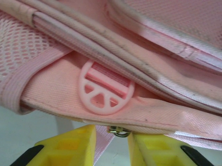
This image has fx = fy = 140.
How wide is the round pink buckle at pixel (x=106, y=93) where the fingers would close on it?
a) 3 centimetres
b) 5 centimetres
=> a)
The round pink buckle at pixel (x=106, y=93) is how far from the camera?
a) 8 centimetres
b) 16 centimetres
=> a)
